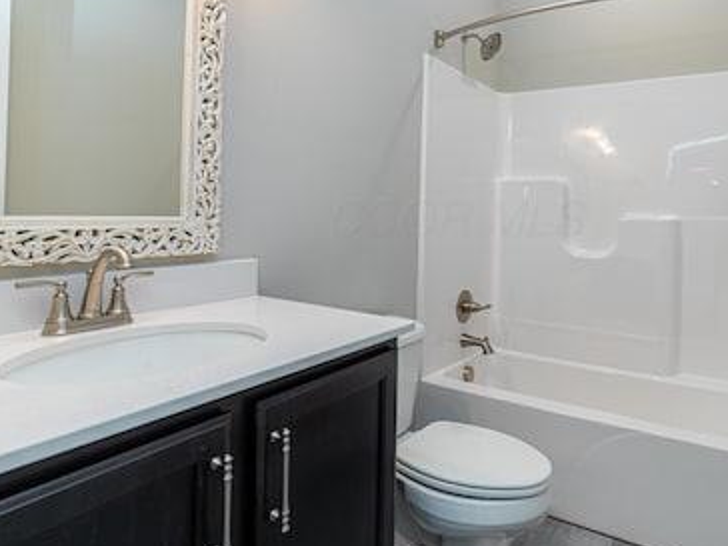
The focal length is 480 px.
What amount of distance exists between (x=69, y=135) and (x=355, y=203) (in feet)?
2.84

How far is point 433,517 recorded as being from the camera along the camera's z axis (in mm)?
1437

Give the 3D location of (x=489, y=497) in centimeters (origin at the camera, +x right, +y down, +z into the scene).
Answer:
(36, 60, 135)

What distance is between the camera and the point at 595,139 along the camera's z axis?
7.24ft

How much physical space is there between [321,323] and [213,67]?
2.41 feet

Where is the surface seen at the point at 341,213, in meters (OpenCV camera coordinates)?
(-0.06, -0.22, 1.72)

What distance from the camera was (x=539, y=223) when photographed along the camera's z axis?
240 cm

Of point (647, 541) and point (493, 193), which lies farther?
point (493, 193)

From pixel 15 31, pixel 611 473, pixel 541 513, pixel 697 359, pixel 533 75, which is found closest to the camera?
pixel 15 31

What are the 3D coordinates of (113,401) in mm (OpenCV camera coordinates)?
(-322, 163, 755)

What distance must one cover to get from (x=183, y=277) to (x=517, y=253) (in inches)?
68.0

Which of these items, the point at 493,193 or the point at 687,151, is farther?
the point at 493,193

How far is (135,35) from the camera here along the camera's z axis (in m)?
1.20

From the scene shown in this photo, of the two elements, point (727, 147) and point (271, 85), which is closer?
point (271, 85)

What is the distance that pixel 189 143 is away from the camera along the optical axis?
130cm

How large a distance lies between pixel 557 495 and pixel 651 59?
2.03m

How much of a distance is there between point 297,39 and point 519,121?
1439 mm

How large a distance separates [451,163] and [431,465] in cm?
132

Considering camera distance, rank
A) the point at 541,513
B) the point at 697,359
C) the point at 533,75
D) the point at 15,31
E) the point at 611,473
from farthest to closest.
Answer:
the point at 533,75, the point at 697,359, the point at 611,473, the point at 541,513, the point at 15,31

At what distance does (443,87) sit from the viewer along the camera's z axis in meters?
2.09

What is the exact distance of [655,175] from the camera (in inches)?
80.3

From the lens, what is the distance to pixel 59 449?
0.67 m

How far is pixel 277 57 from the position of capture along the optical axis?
4.79 feet
